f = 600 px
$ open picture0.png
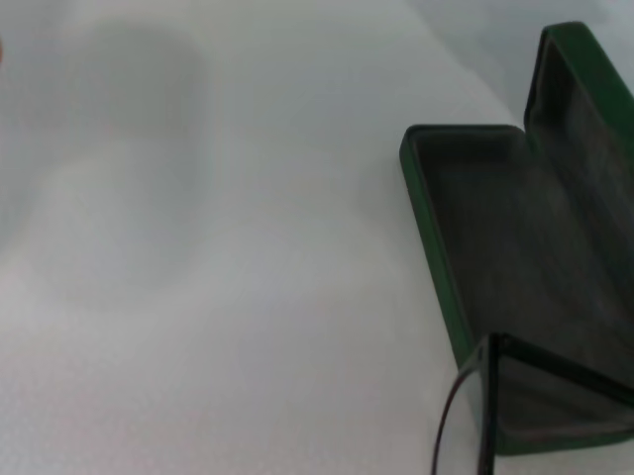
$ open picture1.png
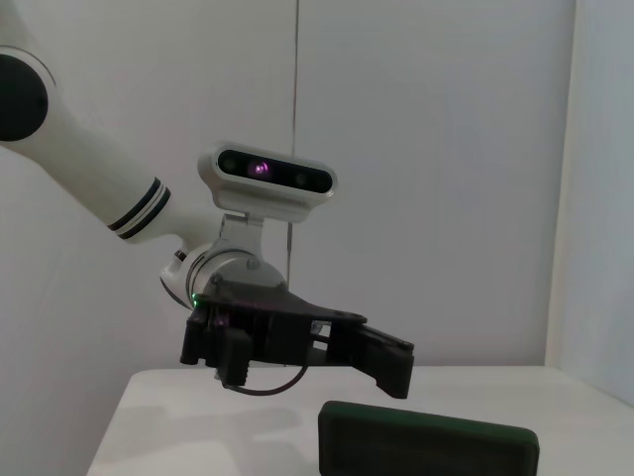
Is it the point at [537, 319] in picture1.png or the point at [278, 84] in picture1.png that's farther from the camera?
The point at [537, 319] in picture1.png is the more distant one.
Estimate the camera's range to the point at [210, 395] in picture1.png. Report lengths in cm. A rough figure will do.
Depth: 64 centimeters.
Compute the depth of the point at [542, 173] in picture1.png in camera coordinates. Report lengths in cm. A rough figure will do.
The point at [542, 173] in picture1.png sits about 76 centimeters away.
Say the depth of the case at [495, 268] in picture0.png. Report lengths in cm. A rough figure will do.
Around 27 centimeters.
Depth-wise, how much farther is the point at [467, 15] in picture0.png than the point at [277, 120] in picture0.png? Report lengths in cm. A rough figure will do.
I'd say 8 centimeters.
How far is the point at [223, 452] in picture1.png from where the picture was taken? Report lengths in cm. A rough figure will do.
I'd estimate 53 centimeters.
